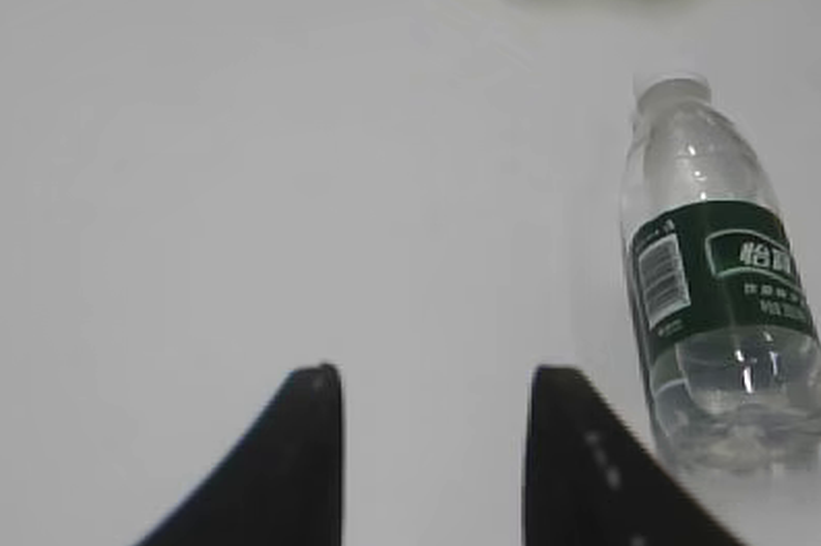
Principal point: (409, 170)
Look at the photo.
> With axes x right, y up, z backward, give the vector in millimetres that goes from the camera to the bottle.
109, -70, -342
